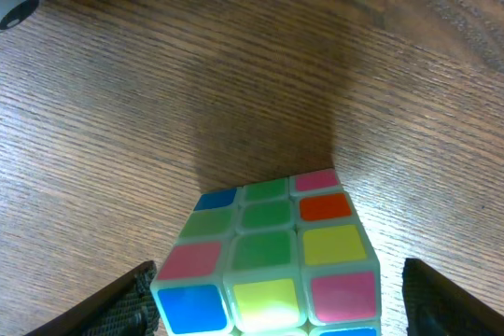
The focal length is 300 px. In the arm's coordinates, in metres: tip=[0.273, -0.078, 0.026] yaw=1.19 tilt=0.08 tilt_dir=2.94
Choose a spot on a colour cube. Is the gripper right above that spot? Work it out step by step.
Colour cube: pixel (270, 267)
Where the gripper would land: (272, 278)
Gap right in the image ~ -0.001 m
Gap up in the image ~ 0.018 m
Image right, in the arm's axes = (cos(yaw), sin(yaw)) = (cos(1.19), sin(1.19)) = (0.372, 0.928)
Image up, in the arm's axes = (-sin(yaw), cos(yaw)) = (-0.928, 0.372)
Move = gap right * image right + gap up * image up = -0.001 * (0.372, 0.928) + 0.018 * (-0.928, 0.372) = (-0.017, 0.006) m
Goal = tip + move = (0.273, -0.078) + (-0.017, 0.006) = (0.256, -0.072) m
Distance to move = sqrt((-0.017)**2 + 0.006**2) = 0.018 m
Lined up (within 0.02 m)? 0.018 < 0.02, so yes
